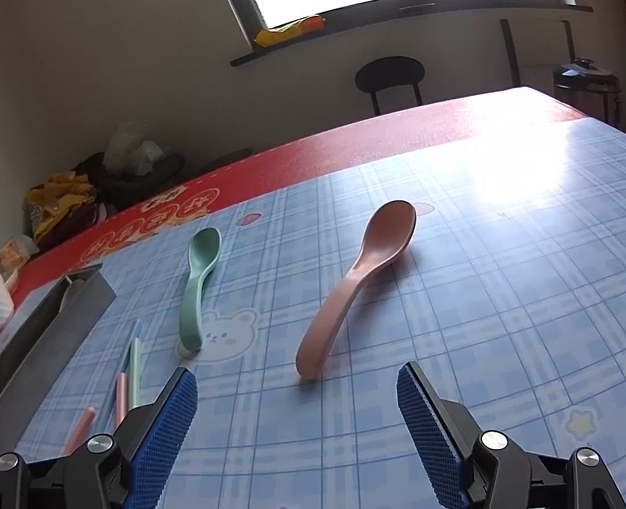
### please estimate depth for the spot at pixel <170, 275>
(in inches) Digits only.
13.1

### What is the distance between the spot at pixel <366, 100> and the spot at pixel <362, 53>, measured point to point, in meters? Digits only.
0.181

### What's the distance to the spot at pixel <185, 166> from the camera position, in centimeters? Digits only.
130.1

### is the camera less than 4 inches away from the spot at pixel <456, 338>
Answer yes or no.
No.

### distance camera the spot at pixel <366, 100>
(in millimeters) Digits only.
1189

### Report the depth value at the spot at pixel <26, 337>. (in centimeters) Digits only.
28.8

